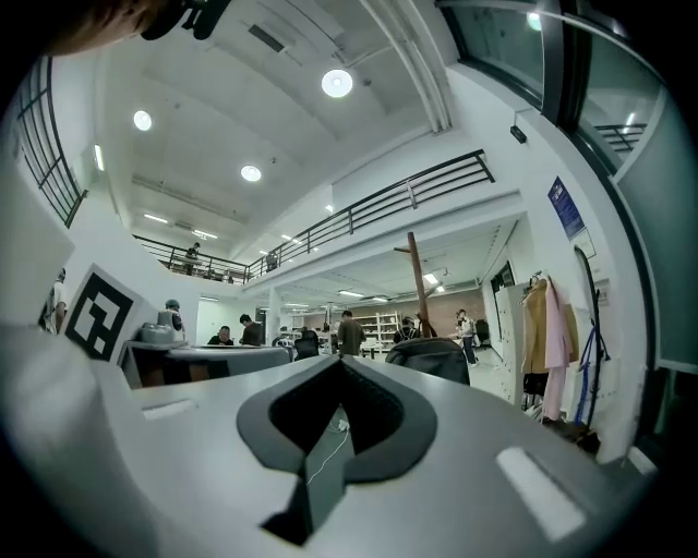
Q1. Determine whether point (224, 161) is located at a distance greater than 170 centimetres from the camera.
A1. Yes.

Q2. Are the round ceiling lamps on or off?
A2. The round ceiling lamps are on.

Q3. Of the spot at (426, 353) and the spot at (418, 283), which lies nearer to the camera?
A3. The spot at (426, 353).

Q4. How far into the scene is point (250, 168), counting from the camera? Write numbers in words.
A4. Three hundred thirty-seven centimetres.

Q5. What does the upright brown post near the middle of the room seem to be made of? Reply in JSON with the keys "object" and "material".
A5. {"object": "brown post", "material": "wood"}

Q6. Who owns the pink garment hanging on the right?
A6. The photo can't show who owns the pink garment.

